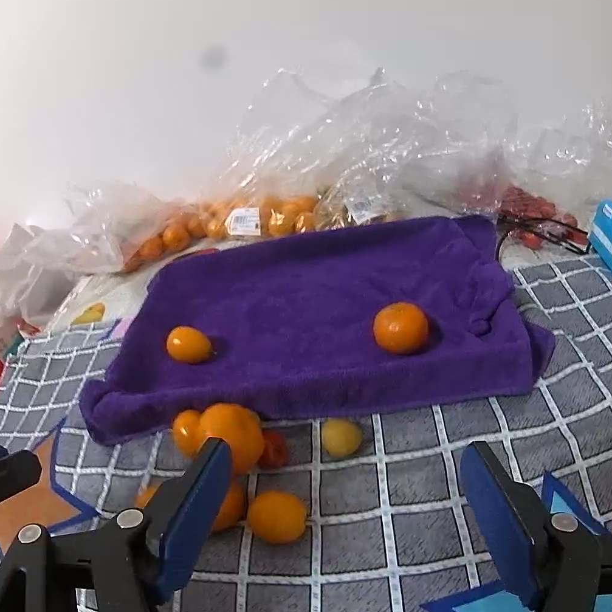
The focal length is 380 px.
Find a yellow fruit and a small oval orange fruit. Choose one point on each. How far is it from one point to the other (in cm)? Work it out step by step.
Yellow fruit: pixel (342, 436), depth ≈ 22.9 cm
Small oval orange fruit: pixel (188, 345), depth ≈ 29.7 cm
Gap across the image ≈ 14.2 cm
Depth gap = 29.7 - 22.9 = 6.8 cm
Distance = √(gap across the image² + depth gap²) = √(14.2² + 6.8²) = 15.7 cm
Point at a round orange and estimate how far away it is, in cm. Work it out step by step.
Position in the image: (400, 329)
Edges: (372, 328), (431, 328)
Apparent size = 431 - 372 = 59 px
Real size ≈ 4.4 cm
Distance from the camera = focal length · real size / apparent size = 380 · 4.4 / 59 = 28.3 cm
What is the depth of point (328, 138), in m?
0.42
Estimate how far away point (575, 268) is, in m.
0.32
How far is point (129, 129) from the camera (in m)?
0.44
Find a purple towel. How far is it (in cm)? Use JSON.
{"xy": [315, 310], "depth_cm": 34.0}
